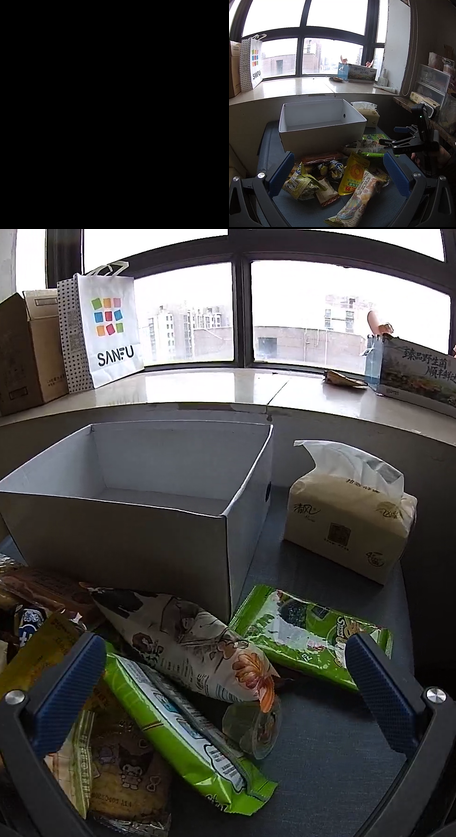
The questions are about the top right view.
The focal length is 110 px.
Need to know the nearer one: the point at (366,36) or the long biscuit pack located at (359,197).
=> The long biscuit pack located at (359,197) is closer.
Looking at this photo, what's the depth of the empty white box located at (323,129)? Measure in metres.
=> Around 0.314 metres.
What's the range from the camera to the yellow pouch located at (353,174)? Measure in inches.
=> I'd say 10.0 inches.
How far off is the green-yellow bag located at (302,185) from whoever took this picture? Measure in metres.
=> That's 0.186 metres.
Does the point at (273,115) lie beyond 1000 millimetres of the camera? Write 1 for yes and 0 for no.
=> 0
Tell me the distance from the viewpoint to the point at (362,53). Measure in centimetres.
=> Close to 108.5 centimetres.
